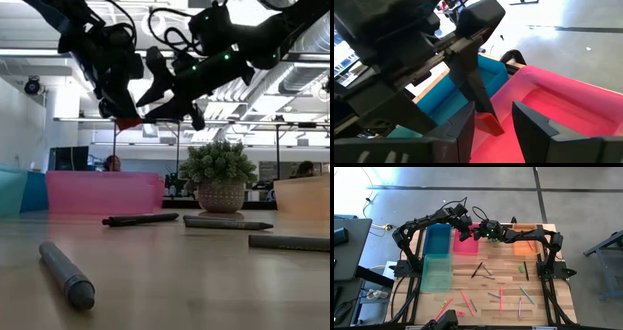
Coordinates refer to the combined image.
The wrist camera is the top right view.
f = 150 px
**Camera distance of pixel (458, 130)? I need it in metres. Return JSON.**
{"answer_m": 0.064}

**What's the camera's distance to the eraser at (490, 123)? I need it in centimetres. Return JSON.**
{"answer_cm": 12.3}

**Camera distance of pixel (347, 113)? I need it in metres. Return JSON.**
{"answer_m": 0.104}

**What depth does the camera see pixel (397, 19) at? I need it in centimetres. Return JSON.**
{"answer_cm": 8.9}

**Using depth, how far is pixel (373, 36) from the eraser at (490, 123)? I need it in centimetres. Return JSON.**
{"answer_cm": 10.2}

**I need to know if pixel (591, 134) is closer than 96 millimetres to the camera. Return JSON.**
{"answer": false}

